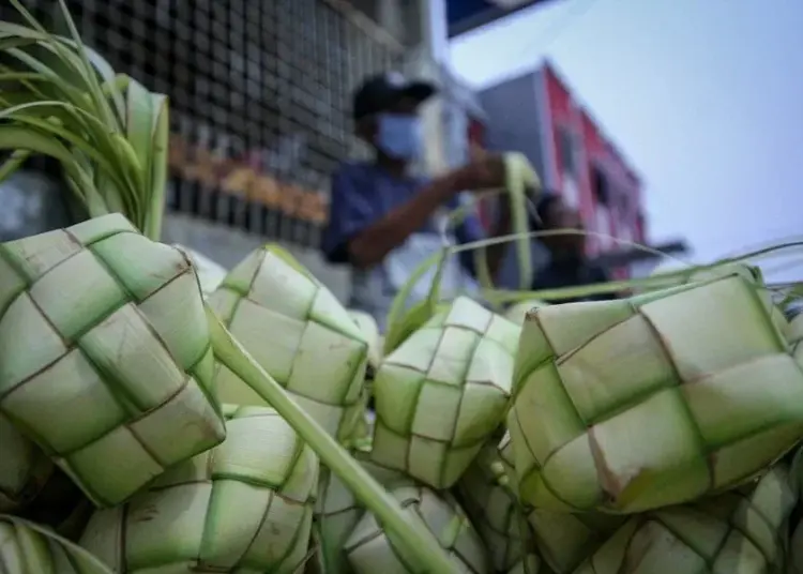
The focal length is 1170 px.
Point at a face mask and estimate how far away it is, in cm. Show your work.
Pixel: (399, 136)
Edges: (380, 116), (418, 155)
Size in the image = √((418 - 380)² + (155 - 116)²) = 54 px
Real size ≈ 14.9 cm
Distance = focal length · real size / size in the image = 1170 · 14.9 / 54 = 322.8 cm
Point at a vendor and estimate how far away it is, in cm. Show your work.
Pixel: (402, 202)
Edges: (384, 327), (395, 74)
Size in the image = √((395 - 384)² + (327 - 74)²) = 253 px
Real size ≈ 66.6 cm
Distance = focal length · real size / size in the image = 1170 · 66.6 / 253 = 308.0 cm
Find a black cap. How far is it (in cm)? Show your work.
Pixel: (388, 93)
Edges: (353, 102), (430, 84)
Size in the image = √((430 - 353)² + (102 - 84)²) = 79 px
Real size ≈ 21.7 cm
Distance = focal length · real size / size in the image = 1170 · 21.7 / 79 = 321.4 cm
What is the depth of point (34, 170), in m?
2.81
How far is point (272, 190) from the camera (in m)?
3.74
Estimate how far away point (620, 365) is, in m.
1.42
